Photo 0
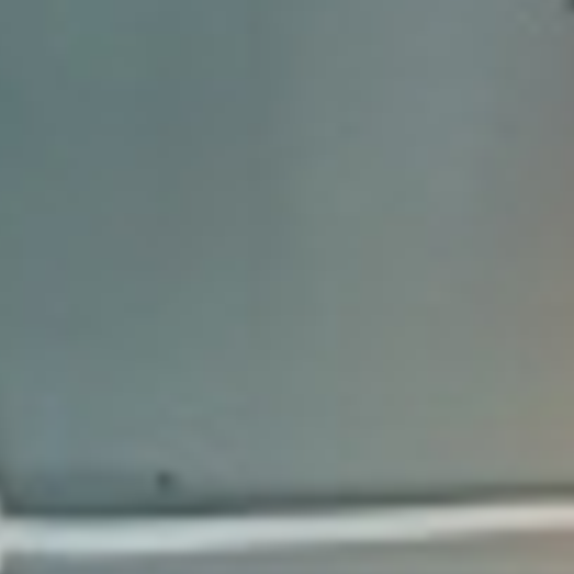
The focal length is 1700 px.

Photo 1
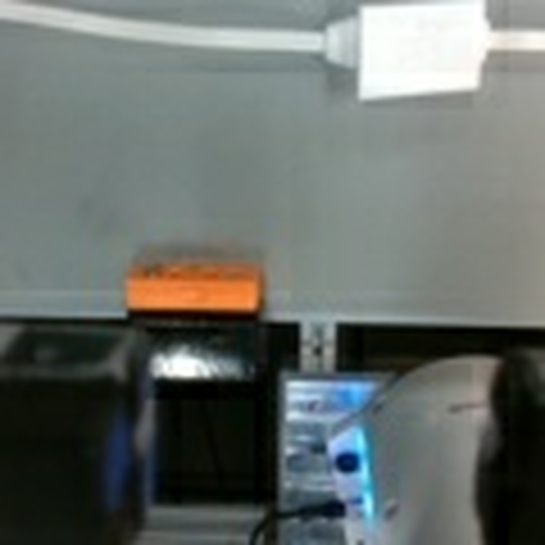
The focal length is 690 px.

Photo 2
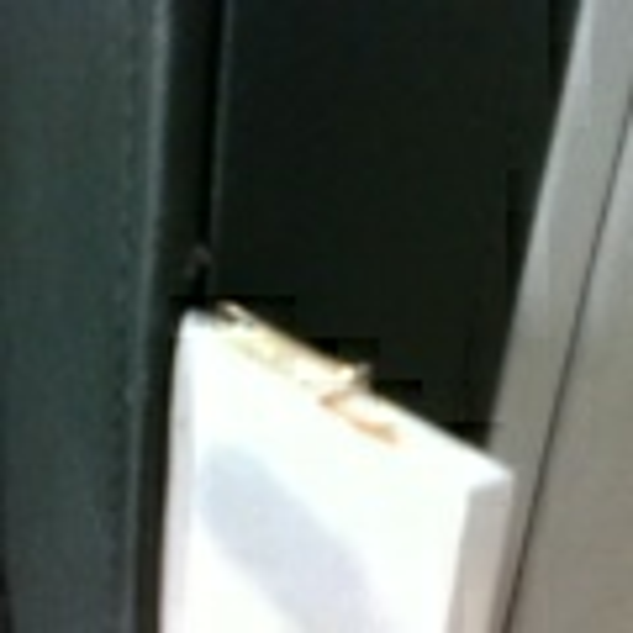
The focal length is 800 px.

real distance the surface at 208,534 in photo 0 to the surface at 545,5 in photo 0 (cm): 12.1
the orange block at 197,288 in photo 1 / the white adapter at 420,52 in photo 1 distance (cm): 13.1
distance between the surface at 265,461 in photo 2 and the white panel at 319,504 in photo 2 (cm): 0.7
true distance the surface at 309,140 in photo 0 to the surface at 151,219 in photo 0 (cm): 3.4
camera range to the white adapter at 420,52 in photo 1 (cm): 23.8
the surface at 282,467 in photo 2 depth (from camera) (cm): 6.1
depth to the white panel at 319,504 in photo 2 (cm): 5.8
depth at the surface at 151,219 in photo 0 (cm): 32.7
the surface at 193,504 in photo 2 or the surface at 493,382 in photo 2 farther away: surface at 493,382 in photo 2
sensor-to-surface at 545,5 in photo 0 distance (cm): 31.5
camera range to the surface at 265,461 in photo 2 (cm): 6.3
